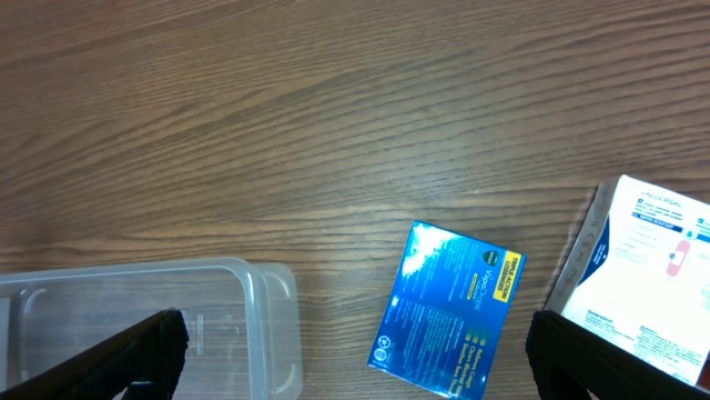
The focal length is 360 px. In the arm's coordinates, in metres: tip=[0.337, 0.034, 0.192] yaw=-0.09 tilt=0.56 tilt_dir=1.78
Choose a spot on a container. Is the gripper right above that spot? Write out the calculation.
Container: at (68, 307)
Where the gripper would land: (395, 271)
Offset right in the picture ≈ -0.323 m
Offset up in the picture ≈ -0.047 m
Picture right, in the arm's axes = (cos(yaw), sin(yaw)) = (cos(-0.09), sin(-0.09)) = (0.996, -0.090)
Picture up, in the arm's axes = (-sin(yaw), cos(yaw)) = (0.090, 0.996)
Move = offset right · picture right + offset up · picture up = -0.323 · (0.996, -0.090) + (-0.047) · (0.090, 0.996) = (-0.326, -0.018) m
Goal = tip + move = (0.337, 0.034) + (-0.326, -0.018) = (0.011, 0.016) m
Distance to move = √((-0.326)² + (-0.018)²) = 0.326 m
Lined up (within 0.02 m)? 0.326 ≥ 0.02, so no
